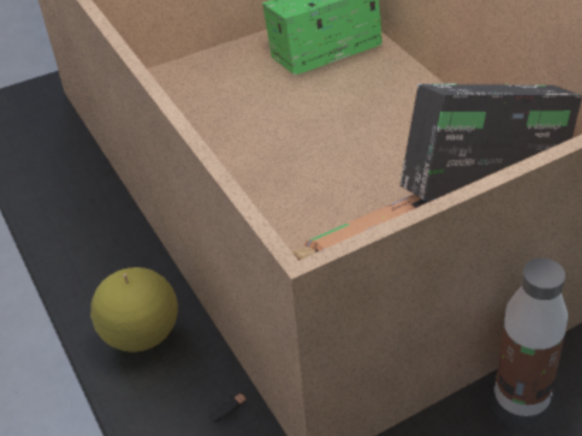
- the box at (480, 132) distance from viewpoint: 76.9 centimetres
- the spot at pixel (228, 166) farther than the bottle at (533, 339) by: 31.8 centimetres
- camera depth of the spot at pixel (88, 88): 94.2 centimetres
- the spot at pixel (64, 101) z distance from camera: 108.9 centimetres
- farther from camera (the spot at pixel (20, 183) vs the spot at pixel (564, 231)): the spot at pixel (20, 183)
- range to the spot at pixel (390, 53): 111.7 centimetres
